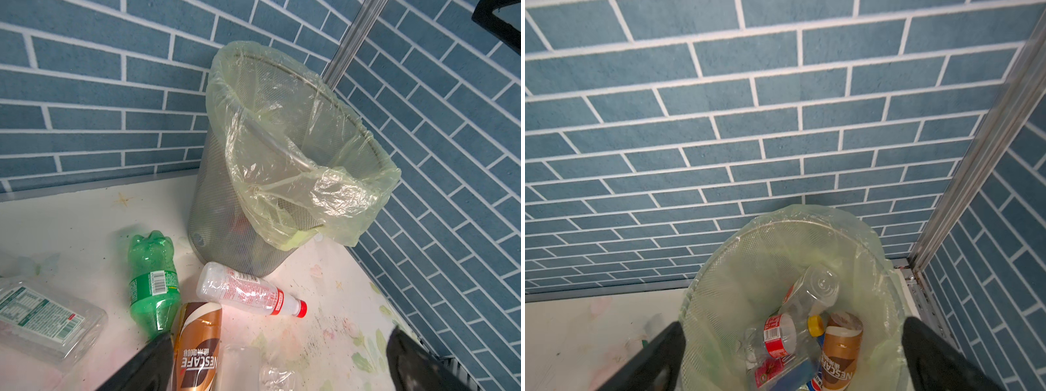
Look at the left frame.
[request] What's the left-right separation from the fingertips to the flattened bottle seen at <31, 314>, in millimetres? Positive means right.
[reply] -257
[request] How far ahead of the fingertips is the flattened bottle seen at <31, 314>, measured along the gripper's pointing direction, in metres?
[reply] 0.102
